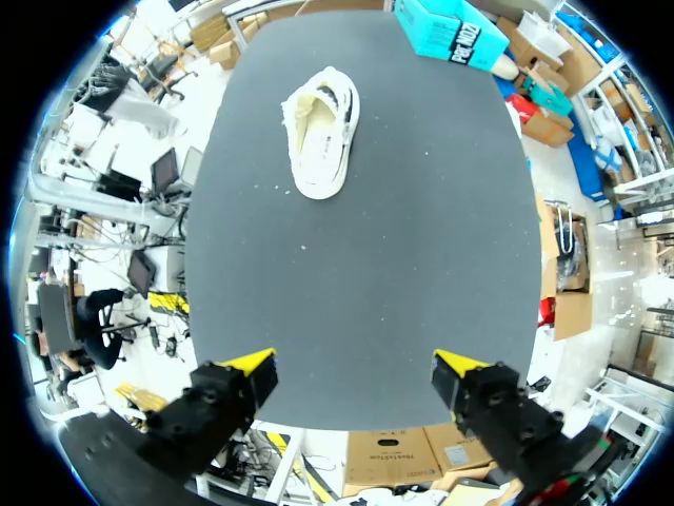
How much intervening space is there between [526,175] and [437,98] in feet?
0.799

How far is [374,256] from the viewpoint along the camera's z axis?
32.6 centimetres

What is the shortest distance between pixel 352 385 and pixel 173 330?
1499mm

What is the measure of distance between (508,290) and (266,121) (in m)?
0.548

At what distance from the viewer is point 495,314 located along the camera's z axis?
0.321 meters

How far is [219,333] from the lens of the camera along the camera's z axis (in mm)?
333

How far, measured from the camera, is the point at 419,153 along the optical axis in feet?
1.068

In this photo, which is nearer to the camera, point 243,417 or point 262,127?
point 243,417

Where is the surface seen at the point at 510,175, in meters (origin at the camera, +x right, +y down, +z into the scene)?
(0.313, -0.185, 0.322)

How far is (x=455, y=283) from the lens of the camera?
12.71 inches

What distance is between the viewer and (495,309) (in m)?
0.321

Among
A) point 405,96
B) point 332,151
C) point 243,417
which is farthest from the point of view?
point 405,96

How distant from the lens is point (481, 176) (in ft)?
1.059

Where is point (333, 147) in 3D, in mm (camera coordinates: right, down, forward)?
(-26, -179, 287)

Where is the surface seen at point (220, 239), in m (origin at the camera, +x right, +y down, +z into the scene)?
(-0.226, -0.052, 0.334)

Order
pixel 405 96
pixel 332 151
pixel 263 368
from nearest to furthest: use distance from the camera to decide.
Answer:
1. pixel 263 368
2. pixel 332 151
3. pixel 405 96

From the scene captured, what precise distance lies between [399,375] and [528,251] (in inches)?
13.02

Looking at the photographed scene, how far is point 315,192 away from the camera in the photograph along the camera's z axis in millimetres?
311

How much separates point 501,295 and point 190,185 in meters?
1.350

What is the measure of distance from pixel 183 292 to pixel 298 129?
104.5 cm

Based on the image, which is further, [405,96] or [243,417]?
[405,96]

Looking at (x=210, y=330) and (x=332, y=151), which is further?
(x=210, y=330)

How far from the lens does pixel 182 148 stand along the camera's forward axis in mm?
800
